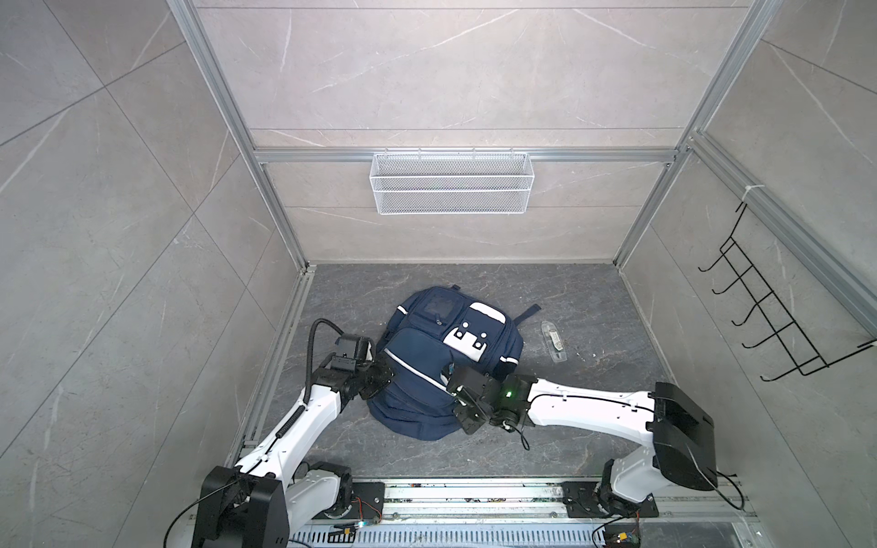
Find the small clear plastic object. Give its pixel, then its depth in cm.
(552, 337), 101.1 cm
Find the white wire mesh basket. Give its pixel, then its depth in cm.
(409, 187), 102.3 cm
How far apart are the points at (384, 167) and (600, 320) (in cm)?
81.8
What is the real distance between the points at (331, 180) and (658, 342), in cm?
115.3
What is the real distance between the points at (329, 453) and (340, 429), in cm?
5.9
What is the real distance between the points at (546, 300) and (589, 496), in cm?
57.2
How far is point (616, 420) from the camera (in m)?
0.47
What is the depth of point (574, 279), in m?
1.20
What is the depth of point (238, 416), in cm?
90.6
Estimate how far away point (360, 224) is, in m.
1.15
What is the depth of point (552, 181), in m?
1.02
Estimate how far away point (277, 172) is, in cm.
99.3
